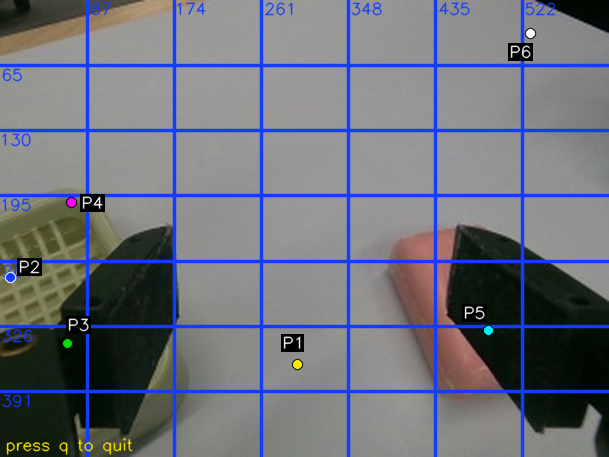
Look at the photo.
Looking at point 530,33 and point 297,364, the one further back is point 530,33.
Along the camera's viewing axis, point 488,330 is 9 cm out.
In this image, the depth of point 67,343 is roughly 6 cm.
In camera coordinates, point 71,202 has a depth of 20 cm.
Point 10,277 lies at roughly 18 cm from the camera.
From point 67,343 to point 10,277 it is 16 cm.
